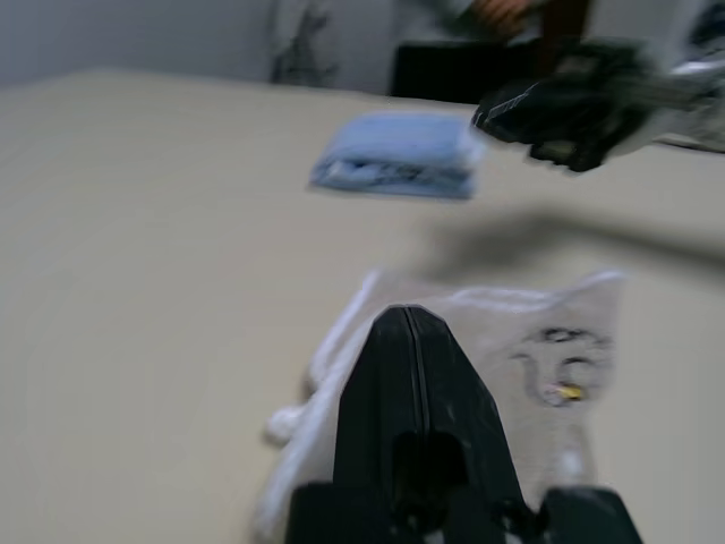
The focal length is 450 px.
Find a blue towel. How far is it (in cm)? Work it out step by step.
Location: (386, 152)
Opposite edges: (327, 147), (479, 158)
Size in the image = √((479 − 327)² + (158 − 147)²) = 152 px
Real size ≈ 14.7 cm
Distance from the camera = focal length × real size ÷ size in the image = 450 × 14.7 ÷ 152 = 43.5 cm
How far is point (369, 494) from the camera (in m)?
0.062
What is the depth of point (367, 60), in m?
2.137
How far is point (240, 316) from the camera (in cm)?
29.3
